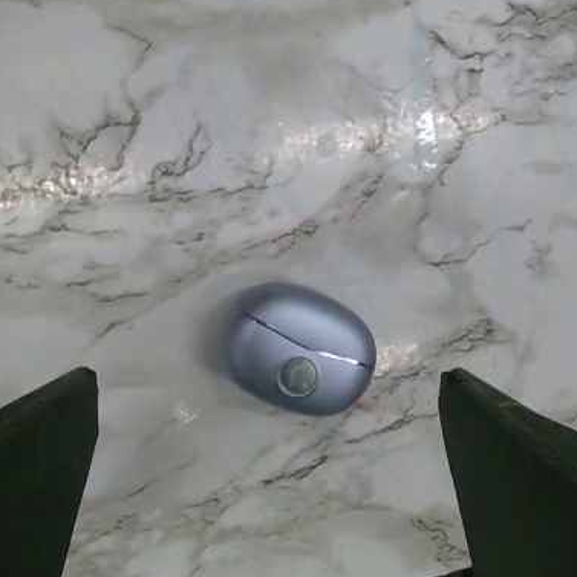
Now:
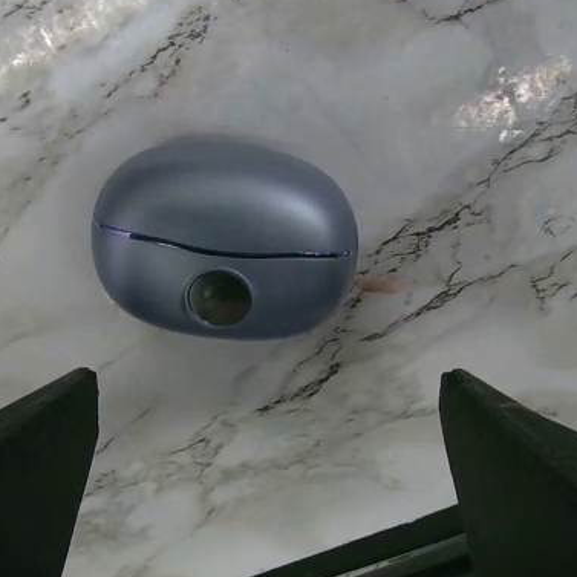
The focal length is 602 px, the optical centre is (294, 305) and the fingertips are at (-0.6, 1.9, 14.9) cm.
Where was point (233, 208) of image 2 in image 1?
[318, 324]
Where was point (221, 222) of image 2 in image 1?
[311, 330]
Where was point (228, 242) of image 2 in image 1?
[313, 342]
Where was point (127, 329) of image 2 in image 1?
[200, 397]
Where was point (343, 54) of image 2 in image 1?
[379, 266]
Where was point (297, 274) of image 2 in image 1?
[343, 373]
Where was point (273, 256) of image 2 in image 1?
[333, 358]
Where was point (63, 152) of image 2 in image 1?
[208, 272]
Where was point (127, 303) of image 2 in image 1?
[238, 366]
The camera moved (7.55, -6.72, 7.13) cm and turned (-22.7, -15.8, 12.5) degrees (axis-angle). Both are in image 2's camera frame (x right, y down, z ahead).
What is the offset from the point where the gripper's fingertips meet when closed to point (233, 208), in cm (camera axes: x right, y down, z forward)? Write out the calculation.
In image 1: (318, 324)
Lens distortion: small
Corrected for the turn = (318, 324) rotated by (22.7, 15.8, -12.5) degrees = (475, 43)
Disparity in x = 475 - 233 = 242 px
Pixels from centre = 475 - 294 = 181 px
Depth = (focal length * move right - pixels from centre * move ahead) / disparity = (602 * 7.55 - 181 * 7.13) / 242 = (4545.1 - 1290.53) / 242 = 3254.57 / 242 = 13.4 cm
Right of the camera = (x - centre x) * depth / focal length = (233 - 294) * 13.4 / 602 = -1.4 cm
Down from the camera = (y - centre y) * depth / focal length = (208 - 305) * 13.4 / 602 = -2.2 cm
From the fingertips = (right, down, depth) - fingertips = (-1.4, -2.2, 13.4) - (-0.6, 1.9, 14.9) = (-0.8, -4.1, -1.5) cm
Would the fingertips close on that exact spot? no
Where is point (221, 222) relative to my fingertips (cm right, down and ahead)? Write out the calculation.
In image 1: (311, 330)
Lens distortion: small
Corrected for the turn = (311, 330) rotated by (22.7, 15.8, -12.5) degrees = (468, 52)
Disparity in x = 468 - 221 = 247 px
Pixels from centre = 468 - 294 = 174 px
Depth = (focal length * move right - pixels from centre * move ahead) / disparity = (602 * 7.55 - 174 * 7.13) / 247 = (4545.1 - 1240.62) / 247 = 3304.48 / 247 = 13.4 cm
Right of the camera = (x - centre x) * depth / focal length = (221 - 294) * 13.4 / 602 = -1.6 cm
Down from the camera = (y - centre y) * depth / focal length = (222 - 305) * 13.4 / 602 = -1.8 cm
From the fingertips = (right, down, depth) - fingertips = (-1.6, -1.8, 13.4) - (-0.6, 1.9, 14.9) = (-1.0, -3.7, -1.5) cm
Would the fingertips close on that exact spot? no
